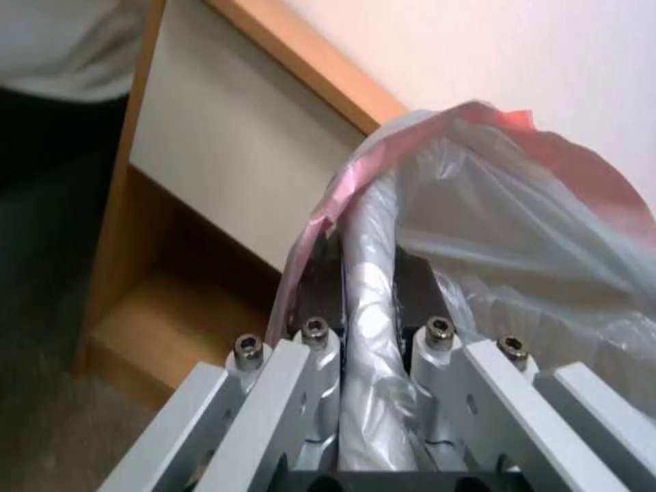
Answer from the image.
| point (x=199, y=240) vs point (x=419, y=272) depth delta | 53.7 centimeters. |
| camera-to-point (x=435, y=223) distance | 15.2 centimeters. |
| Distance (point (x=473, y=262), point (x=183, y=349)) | 45.4 centimeters. |
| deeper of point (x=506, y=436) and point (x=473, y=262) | Point (x=473, y=262). |
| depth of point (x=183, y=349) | 49.3 centimeters. |
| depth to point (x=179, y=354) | 48.4 centimeters. |
